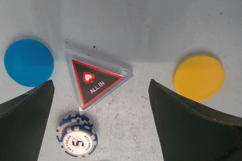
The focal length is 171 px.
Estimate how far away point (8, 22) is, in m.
0.164
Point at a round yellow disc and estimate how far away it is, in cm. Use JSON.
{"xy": [199, 77], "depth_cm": 17.3}
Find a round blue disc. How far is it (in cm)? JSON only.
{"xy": [28, 62], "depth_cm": 17.3}
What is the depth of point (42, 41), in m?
0.169
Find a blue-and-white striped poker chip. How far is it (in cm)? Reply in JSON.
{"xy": [78, 138], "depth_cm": 18.3}
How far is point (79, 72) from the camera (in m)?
0.170
